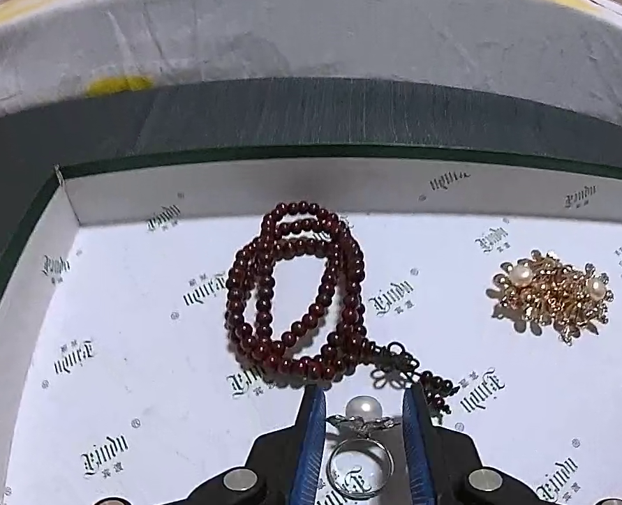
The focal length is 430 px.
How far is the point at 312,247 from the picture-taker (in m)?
0.170

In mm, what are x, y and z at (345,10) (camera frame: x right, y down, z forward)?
(22, -196, 307)

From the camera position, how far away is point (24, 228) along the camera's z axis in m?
0.146

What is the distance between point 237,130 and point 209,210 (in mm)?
105

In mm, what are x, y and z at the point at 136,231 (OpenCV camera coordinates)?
(-79, -10, 183)

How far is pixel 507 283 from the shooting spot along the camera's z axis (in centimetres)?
15.4

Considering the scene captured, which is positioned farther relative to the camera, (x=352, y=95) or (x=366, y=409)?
(x=352, y=95)

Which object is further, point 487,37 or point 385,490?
point 487,37

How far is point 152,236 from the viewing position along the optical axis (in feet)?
0.593

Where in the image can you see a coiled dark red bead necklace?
(295, 296)

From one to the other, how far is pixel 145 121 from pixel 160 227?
14.7cm

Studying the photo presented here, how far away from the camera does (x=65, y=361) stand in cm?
13.9

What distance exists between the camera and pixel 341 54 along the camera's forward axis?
32.4cm

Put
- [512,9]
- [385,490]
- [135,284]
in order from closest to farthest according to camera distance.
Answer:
[385,490] → [135,284] → [512,9]

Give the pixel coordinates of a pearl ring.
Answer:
(361, 457)

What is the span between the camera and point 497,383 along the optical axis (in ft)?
0.431

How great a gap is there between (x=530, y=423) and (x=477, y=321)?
0.141 feet

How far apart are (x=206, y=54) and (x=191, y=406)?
0.302 m

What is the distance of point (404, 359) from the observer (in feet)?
0.442
